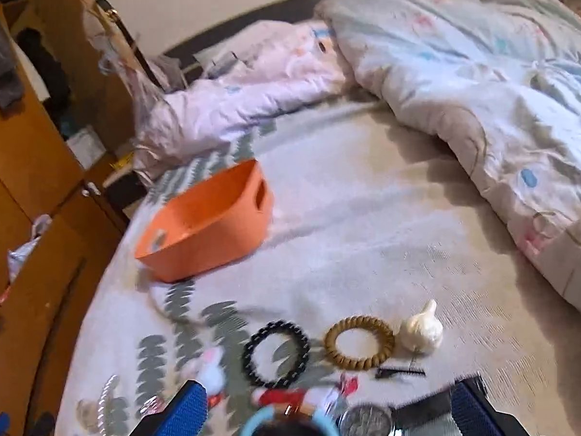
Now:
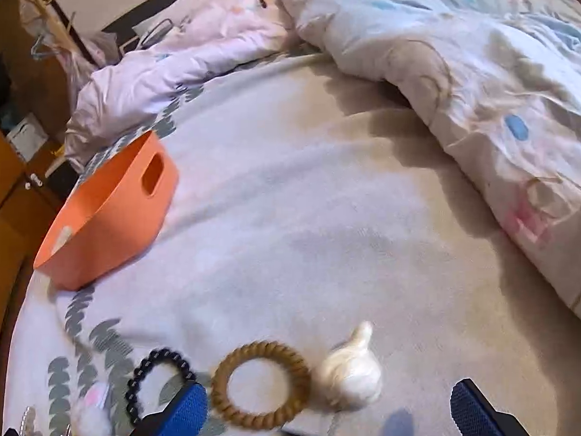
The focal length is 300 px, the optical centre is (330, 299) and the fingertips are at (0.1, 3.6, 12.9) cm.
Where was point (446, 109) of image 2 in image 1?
[482, 164]
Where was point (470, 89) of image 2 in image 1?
[499, 148]
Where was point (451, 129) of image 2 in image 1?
[486, 179]
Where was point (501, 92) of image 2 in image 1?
[520, 150]
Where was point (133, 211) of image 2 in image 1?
[247, 222]
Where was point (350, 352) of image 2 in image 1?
[425, 314]
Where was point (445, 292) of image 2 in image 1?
[480, 287]
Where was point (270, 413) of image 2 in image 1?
[369, 358]
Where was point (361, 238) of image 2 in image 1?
[424, 252]
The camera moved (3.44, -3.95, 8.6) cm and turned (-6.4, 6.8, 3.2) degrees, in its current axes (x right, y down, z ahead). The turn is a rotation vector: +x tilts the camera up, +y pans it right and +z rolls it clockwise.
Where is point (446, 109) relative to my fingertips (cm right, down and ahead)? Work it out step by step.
Match in image 1: (482, 164)
Lens distortion: too large to triangulate
Depth ≈ 17.8 cm
Right of the camera ≈ 8.7 cm
Down from the camera ≈ -14.1 cm
Offset = (right, down, depth) − fingertips = (8.7, -14.1, 17.8) − (0.1, 3.6, 12.9) = (8.6, -17.7, 4.9) cm
Would closing now pinch that exact spot? no
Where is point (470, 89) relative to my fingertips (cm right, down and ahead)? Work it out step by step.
Match in image 1: (499, 148)
Lens distortion: too large to triangulate
Depth ≈ 16.7 cm
Right of the camera ≈ 10.7 cm
Down from the camera ≈ -15.9 cm
Offset = (right, down, depth) − fingertips = (10.7, -15.9, 16.7) − (0.1, 3.6, 12.9) = (10.6, -19.5, 3.8) cm
Would closing now pinch that exact spot? no
